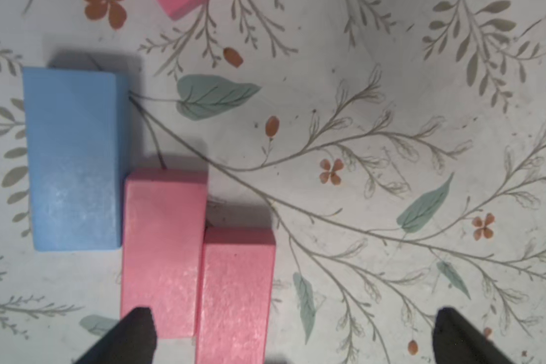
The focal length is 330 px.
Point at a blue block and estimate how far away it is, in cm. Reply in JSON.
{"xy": [72, 157], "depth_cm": 11.5}
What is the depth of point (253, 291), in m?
0.135
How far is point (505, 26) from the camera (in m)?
0.153
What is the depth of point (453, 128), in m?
0.156
